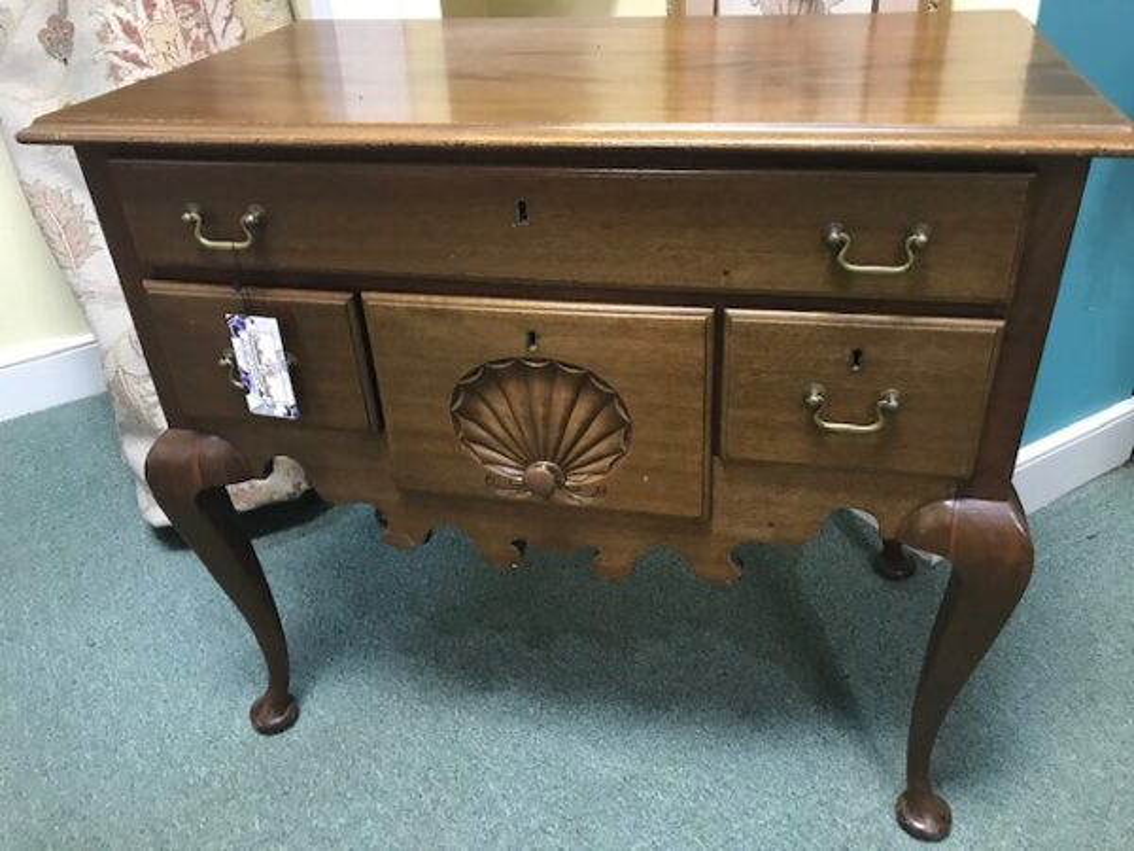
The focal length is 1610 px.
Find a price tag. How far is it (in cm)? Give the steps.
Position in the image: (263, 365)
Opposite edges: (244, 314), (280, 418)
Apparent size = √((280 - 244)² + (418 - 314)²) = 110 px
Actual size ≈ 9.6 cm
Distance = focal length × actual size / apparent size = 1610 × 9.6 / 110 = 140.5 cm
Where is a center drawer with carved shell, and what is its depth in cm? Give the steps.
Position in the image: (545, 399)
Opposite edges: (378, 377), (707, 426)
Apparent size = √((707 - 378)² + (426 - 377)²) = 333 px
Actual size ≈ 28.3 cm
Distance = focal length × actual size / apparent size = 1610 × 28.3 / 333 = 136.8 cm
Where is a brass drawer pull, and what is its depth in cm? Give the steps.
Position in the image: (843, 246)
Opposite edges: (823, 239), (925, 246)
Apparent size = √((925 - 823)² + (246 - 239)²) = 102 px
Actual size ≈ 7.8 cm
Distance = focal length × actual size / apparent size = 1610 × 7.8 / 102 = 123.1 cm
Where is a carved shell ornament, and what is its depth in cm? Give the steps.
Position in the image: (541, 428)
Opposite edges: (452, 398), (624, 456)
Apparent size = √((624 - 452)² + (456 - 398)²) = 182 px
Actual size ≈ 15.7 cm
Distance = focal length × actual size / apparent size = 1610 × 15.7 / 182 = 138.9 cm
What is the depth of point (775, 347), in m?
1.296
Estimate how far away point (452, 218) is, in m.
1.307
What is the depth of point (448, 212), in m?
1.306
